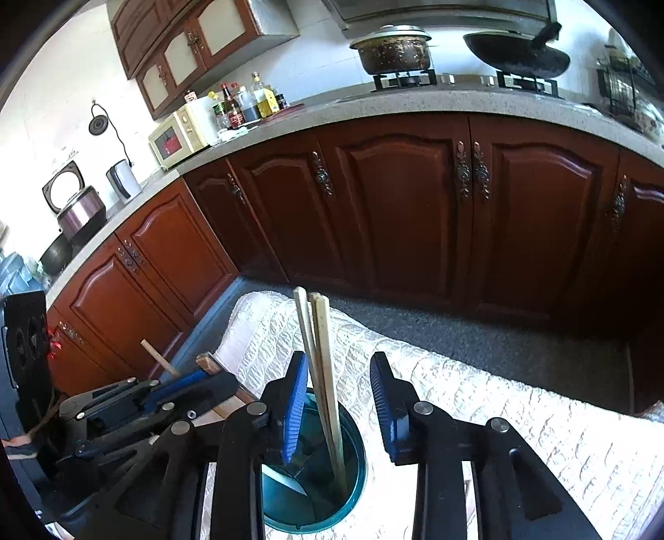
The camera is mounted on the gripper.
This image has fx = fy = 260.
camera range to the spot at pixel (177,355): 1130 mm.
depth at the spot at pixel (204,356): 141 mm.
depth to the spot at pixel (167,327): 1065 mm.
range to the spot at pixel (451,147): 465 mm.
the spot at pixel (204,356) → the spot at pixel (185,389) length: 27 mm.
